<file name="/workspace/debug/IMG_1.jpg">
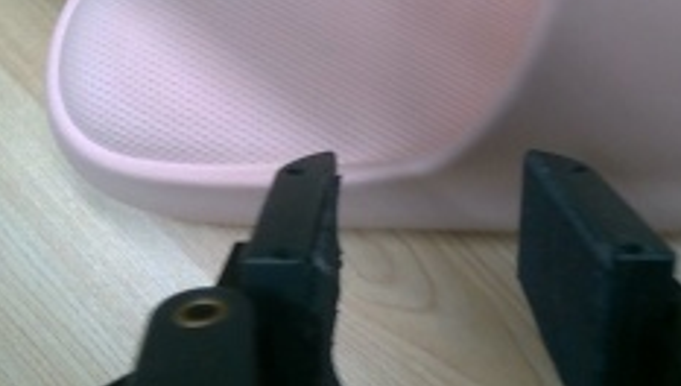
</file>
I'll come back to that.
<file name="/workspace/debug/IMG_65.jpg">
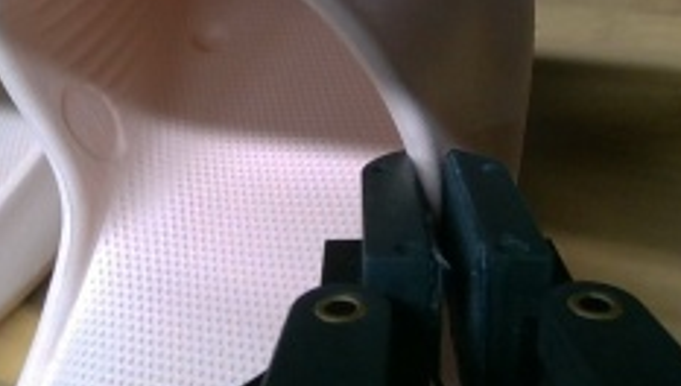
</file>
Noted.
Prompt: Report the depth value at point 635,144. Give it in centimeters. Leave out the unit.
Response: 18

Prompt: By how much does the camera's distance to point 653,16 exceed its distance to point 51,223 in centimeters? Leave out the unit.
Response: 3

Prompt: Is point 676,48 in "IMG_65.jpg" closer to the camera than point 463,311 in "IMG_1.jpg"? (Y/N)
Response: N

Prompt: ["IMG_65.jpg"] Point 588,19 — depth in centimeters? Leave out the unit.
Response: 22

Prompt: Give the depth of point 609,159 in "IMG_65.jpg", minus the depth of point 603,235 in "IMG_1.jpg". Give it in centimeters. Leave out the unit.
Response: 11

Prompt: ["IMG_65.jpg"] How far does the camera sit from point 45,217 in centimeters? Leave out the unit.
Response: 18

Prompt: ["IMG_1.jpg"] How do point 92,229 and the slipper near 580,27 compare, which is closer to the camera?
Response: slipper near 580,27

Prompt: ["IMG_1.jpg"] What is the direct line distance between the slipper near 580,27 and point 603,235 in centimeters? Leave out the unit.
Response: 5

